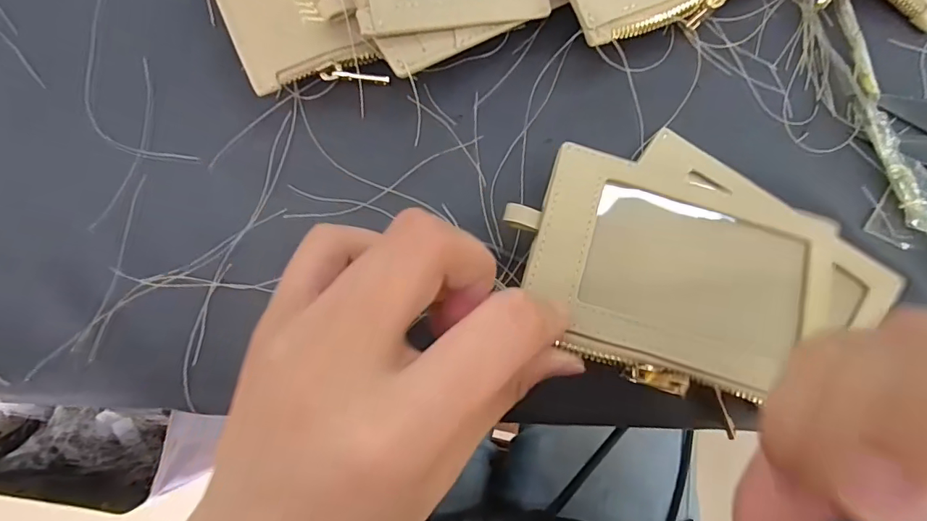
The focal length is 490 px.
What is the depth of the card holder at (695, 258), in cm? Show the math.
Edge pixels: (535, 236), (829, 324)
Real span ≈ 10.8 cm
Span in pixels = √((829 − 535)² + (324 − 236)²) = 307 px
Depth = focal length × real span ÷ span in pixels = 490 × 10.8 ÷ 307 = 17.2 cm
